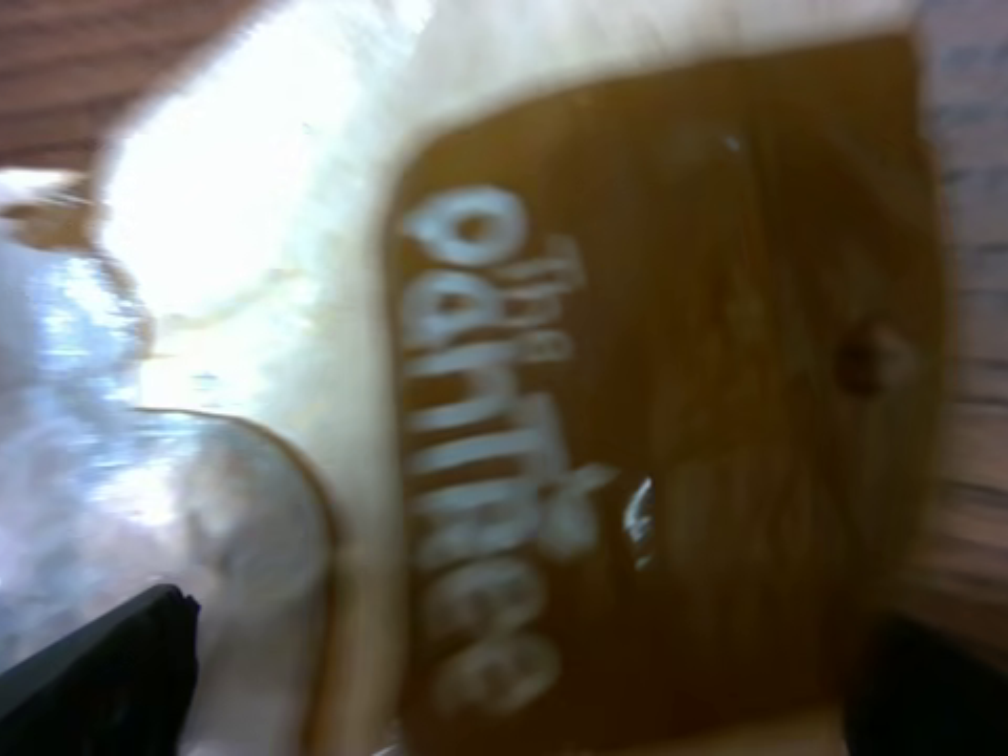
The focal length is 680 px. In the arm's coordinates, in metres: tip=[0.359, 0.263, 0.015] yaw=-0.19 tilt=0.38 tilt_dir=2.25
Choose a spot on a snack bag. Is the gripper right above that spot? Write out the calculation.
Snack bag: pixel (511, 353)
Where the gripper would land: (530, 625)
Gap right in the image ≈ -0.004 m
Gap up in the image ≈ 0.037 m
Image right, in the arm's axes = (cos(yaw), sin(yaw)) = (cos(-0.19), sin(-0.19)) = (0.982, -0.189)
Image up, in the arm's axes = (-sin(yaw), cos(yaw)) = (0.189, 0.982)
Move = gap right · image right + gap up · image up = -0.004 · (0.982, -0.189) + 0.037 · (0.189, 0.982) = (0.003, 0.037) m
New position = tip + move = (0.359, 0.263) + (0.003, 0.037) = (0.362, 0.300) m
Length of the move = √(0.003² + 0.037²) = 0.037 m
Lined up (within 0.02 m)? 0.037 ≥ 0.02, so no
